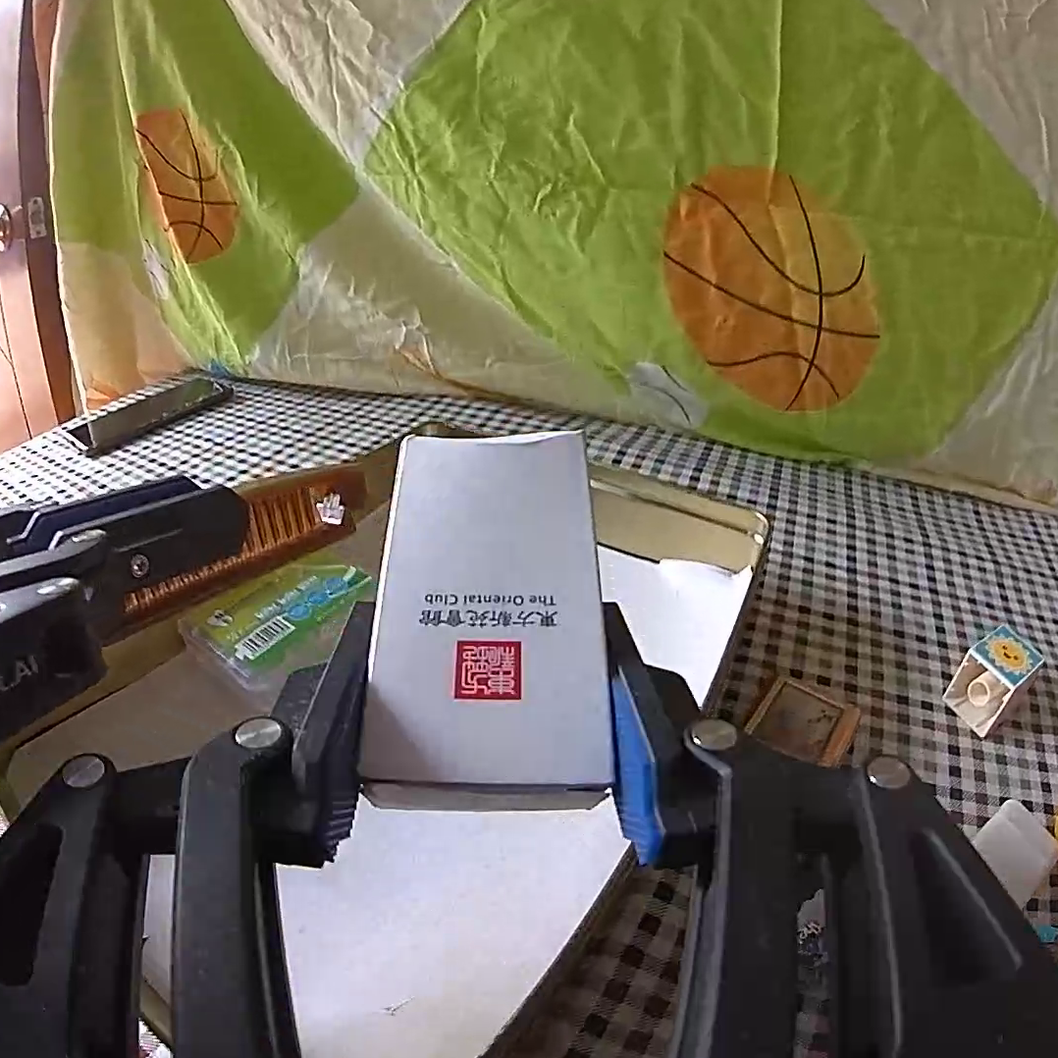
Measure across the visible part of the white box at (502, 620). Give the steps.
Physical size ≈ 3.9 cm
Edge pixels: (375, 622), (602, 619)
Apparent size = √((602 − 375)² + (622 − 619)²) = 227 px
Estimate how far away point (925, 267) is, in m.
0.298
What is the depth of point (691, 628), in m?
0.253
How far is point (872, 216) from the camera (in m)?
0.300
